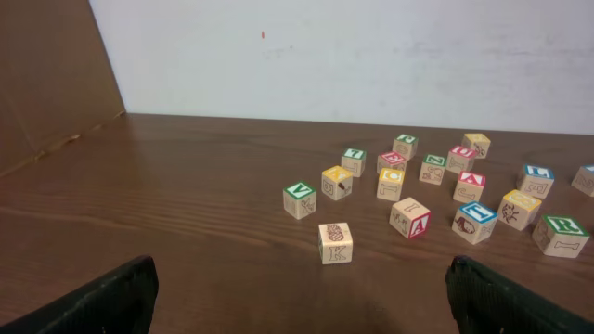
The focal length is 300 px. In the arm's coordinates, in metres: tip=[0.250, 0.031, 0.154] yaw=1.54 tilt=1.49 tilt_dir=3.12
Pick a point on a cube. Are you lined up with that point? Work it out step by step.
Cube: pixel (560, 236)
Where the gripper would land if lowered straight down: below the image
Offset right in the image: about 0.257 m
Offset up in the image: about 0.157 m
Image right, in the arm's axes = (cos(yaw), sin(yaw)) = (cos(1.54), sin(1.54)) = (0.031, 1.000)
Image up, in the arm's axes = (-sin(yaw), cos(yaw)) = (-1.000, 0.031)
Move = offset right * image right + offset up * image up = 0.257 * (0.031, 1.000) + 0.157 * (-1.000, 0.031) = (-0.149, 0.262) m
Goal = tip + move = (0.250, 0.031) + (-0.149, 0.262) = (0.101, 0.293) m
Distance to move = sqrt((-0.149)^2 + 0.262^2) = 0.301 m
Lined up (within 0.02 m)? 0.301 >= 0.02, so no
